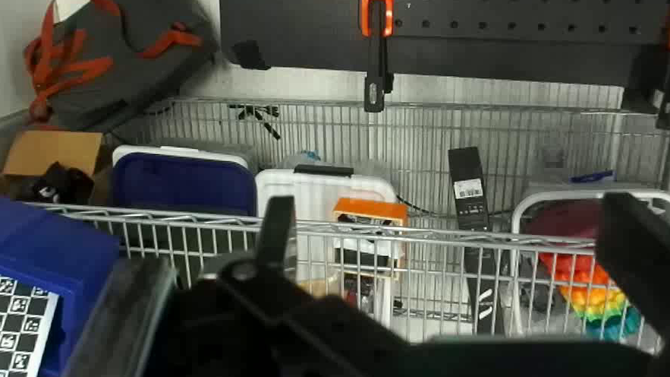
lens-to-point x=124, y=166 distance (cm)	116.0
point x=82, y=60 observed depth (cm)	121.3
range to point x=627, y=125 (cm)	113.8
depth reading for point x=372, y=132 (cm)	125.5
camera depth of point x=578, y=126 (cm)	115.1
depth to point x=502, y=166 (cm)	121.9
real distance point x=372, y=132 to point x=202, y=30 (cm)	43.0
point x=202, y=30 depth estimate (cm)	118.6
